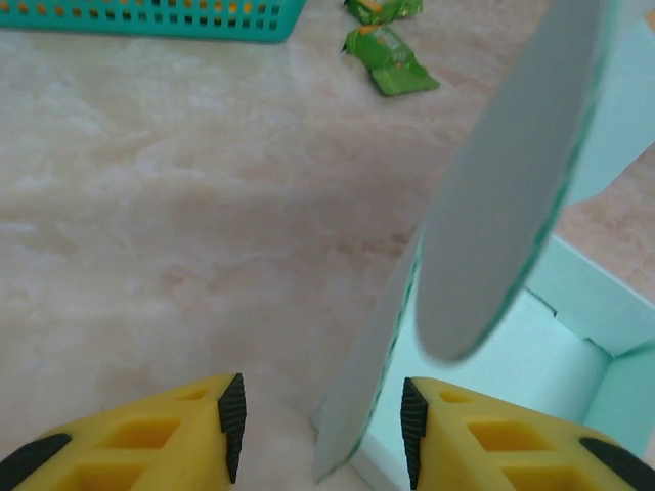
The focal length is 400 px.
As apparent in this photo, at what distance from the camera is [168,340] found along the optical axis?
18.6 centimetres

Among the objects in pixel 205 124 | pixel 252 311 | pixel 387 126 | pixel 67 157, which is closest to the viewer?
pixel 252 311

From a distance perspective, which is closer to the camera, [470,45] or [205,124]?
[205,124]

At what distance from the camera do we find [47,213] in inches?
8.21

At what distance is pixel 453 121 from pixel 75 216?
0.278m

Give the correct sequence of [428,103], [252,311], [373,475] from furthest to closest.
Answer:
[428,103] → [252,311] → [373,475]

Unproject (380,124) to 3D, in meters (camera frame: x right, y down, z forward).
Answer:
(0.045, -0.094, 0.304)

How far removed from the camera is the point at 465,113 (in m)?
0.336

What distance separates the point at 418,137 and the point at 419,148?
0.012m

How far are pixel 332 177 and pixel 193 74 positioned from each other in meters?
0.133

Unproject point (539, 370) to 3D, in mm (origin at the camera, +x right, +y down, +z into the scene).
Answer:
(117, 65, 214)

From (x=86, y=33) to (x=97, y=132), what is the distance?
0.109 meters

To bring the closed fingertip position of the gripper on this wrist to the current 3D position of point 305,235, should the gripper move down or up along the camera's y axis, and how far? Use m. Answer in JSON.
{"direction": "up", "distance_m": 0.042}

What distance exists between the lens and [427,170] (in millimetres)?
286

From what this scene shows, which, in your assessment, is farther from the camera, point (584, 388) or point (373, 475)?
point (584, 388)

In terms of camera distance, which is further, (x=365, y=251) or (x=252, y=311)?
(x=365, y=251)

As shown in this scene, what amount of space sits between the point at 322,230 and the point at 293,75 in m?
0.150

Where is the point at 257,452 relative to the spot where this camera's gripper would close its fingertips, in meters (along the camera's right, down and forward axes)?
(-0.027, 0.051, 0.073)

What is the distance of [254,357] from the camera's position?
0.620 feet

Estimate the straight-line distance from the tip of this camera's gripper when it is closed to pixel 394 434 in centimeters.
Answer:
10.6

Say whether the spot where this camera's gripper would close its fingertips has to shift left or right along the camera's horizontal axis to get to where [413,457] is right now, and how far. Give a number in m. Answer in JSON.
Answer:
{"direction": "right", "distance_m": 0.019}

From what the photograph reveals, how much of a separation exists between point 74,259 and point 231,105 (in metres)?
0.149

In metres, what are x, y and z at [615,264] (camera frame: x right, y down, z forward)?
(0.201, 0.011, 0.272)

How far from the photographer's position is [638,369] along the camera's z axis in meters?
0.201

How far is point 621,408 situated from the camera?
190mm

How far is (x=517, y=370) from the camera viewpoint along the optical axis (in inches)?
8.33

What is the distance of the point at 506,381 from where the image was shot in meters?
0.207
